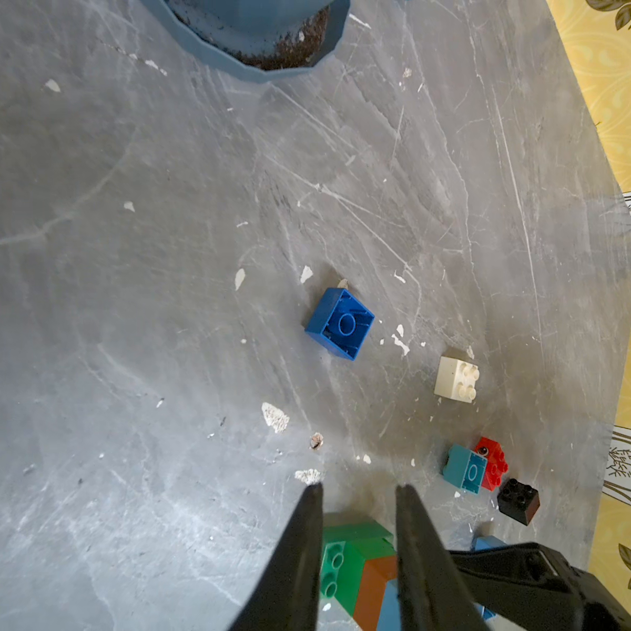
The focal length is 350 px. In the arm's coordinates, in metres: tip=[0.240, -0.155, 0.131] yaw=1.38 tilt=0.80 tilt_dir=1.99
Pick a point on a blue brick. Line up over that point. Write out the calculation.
Blue brick: pixel (339, 325)
Where the gripper would land: (207, 399)
Error right in the image ≈ 0.078 m
Error up in the image ≈ 0.034 m
Image right, in the arm's axes = (cos(yaw), sin(yaw)) = (cos(1.38), sin(1.38)) = (0.190, 0.982)
Image up, in the arm's axes = (-sin(yaw), cos(yaw)) = (-0.982, 0.190)
Move = error right * image right + error up * image up = 0.078 * (0.190, 0.982) + 0.034 * (-0.982, 0.190) = (-0.019, 0.083) m
Goal = tip + move = (0.240, -0.155) + (-0.019, 0.083) = (0.221, -0.072) m
Distance to move = sqrt((-0.019)^2 + 0.083^2) = 0.085 m
Already lined up (within 0.02 m)? 0.085 >= 0.02, so no
